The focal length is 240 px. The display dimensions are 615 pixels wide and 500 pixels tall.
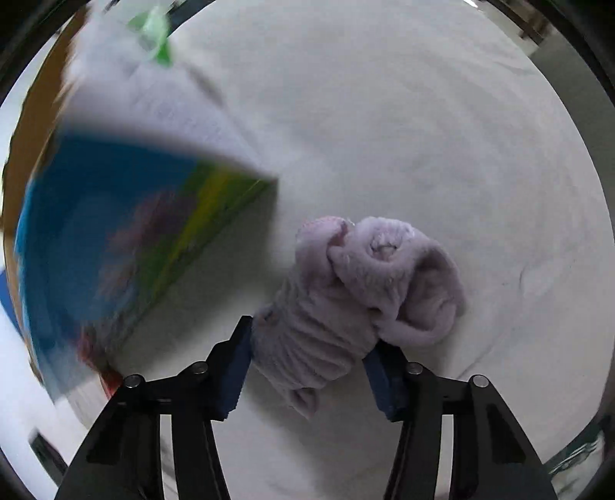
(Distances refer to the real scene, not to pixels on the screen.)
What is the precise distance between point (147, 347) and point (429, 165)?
0.876 ft

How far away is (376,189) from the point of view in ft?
0.390

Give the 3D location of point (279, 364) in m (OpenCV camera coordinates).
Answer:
(-0.012, 0.044, 0.094)

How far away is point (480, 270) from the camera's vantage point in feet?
0.363

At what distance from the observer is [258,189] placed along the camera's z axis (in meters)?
0.129

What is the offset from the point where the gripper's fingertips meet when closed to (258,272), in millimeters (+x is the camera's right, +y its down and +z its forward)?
(-30, -30, 11)

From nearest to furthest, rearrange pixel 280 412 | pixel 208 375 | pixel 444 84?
pixel 208 375 < pixel 444 84 < pixel 280 412

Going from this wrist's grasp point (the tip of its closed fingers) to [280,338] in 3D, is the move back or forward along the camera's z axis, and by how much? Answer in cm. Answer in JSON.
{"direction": "back", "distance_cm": 3.5}

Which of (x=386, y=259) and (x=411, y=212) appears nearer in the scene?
(x=386, y=259)

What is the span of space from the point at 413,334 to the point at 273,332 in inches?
2.28

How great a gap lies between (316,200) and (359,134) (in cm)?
4.6

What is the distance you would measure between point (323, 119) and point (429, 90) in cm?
7.1

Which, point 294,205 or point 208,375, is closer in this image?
point 208,375

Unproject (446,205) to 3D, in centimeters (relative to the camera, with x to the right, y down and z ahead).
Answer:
(7.6, -3.1, 11.1)

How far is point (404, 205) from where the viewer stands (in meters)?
0.117

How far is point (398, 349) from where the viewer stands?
8.7cm

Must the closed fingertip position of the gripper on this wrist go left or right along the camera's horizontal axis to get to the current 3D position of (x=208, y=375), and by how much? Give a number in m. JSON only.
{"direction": "left", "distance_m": 0.036}

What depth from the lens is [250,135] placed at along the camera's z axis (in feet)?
0.425

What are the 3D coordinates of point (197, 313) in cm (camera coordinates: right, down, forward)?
(-7.9, 3.7, 15.6)

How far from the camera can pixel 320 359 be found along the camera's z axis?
3.51 inches

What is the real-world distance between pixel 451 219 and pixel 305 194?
0.083m

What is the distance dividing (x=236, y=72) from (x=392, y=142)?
121 millimetres

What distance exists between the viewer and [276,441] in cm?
16.0

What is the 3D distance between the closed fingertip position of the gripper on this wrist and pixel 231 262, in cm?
6.2

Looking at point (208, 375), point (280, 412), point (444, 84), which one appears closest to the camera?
point (208, 375)

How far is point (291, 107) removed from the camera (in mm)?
122

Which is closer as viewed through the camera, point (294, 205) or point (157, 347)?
point (294, 205)
